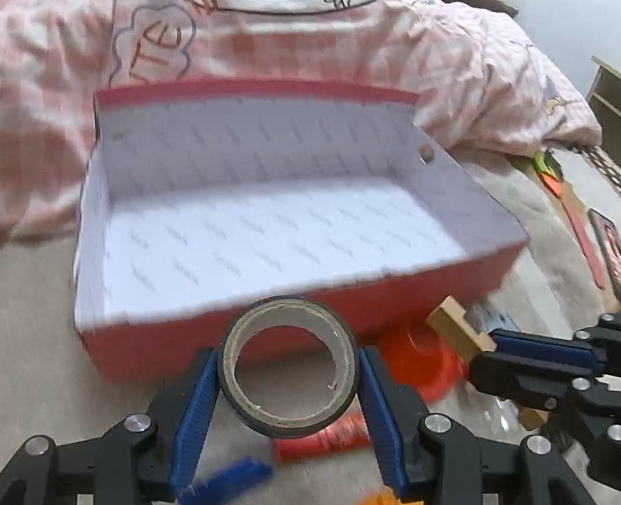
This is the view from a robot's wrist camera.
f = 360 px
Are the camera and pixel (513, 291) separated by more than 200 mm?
Yes

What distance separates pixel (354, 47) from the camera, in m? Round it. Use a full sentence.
In this image, the depth of pixel (354, 47) is roughly 0.29 m.

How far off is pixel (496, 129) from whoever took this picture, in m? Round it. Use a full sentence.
From the lens, pixel (496, 129) is about 0.40 m away.

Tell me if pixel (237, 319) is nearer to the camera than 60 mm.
No

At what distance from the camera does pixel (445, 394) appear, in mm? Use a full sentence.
Looking through the camera, pixel (445, 394) is about 203 mm away.

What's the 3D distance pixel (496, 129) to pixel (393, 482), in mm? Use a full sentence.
The distance from pixel (496, 129) to pixel (393, 482) is 451 mm.

